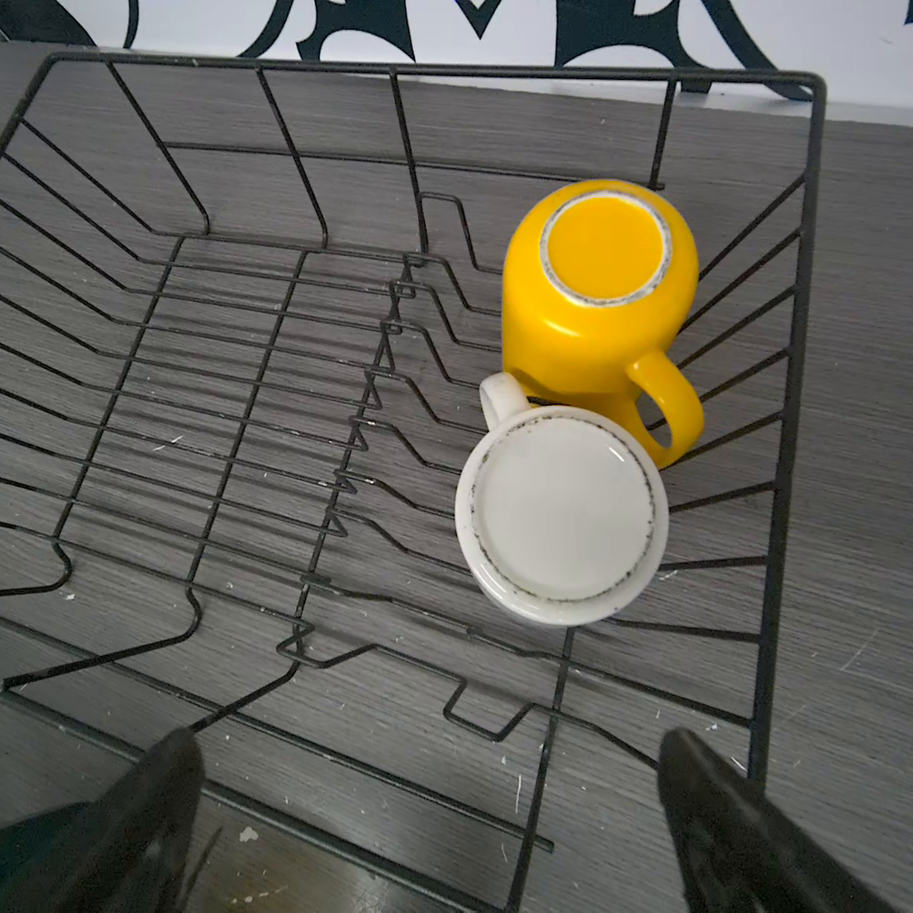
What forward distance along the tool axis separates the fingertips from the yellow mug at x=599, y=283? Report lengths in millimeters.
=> 149 millimeters
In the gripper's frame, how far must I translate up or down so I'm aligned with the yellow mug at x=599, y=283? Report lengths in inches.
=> 2.2 inches up
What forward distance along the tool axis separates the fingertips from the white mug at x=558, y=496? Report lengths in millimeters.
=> 110 millimeters
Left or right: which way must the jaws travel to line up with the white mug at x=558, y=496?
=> right
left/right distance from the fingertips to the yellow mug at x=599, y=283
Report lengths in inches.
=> 2.7 inches to the right
